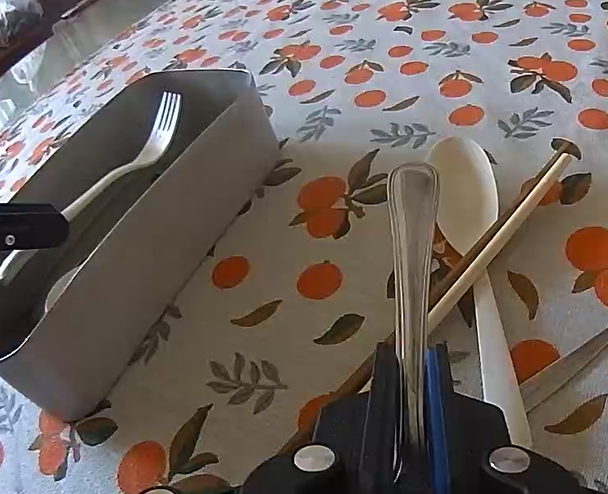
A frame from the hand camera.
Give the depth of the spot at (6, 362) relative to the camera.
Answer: 18.2 centimetres
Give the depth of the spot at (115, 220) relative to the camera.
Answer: 31.8 centimetres
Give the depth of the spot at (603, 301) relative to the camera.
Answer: 17.5 centimetres
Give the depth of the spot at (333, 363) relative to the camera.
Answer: 19.9 centimetres
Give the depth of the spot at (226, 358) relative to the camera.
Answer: 21.7 centimetres
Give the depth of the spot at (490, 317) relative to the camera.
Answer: 18.2 centimetres
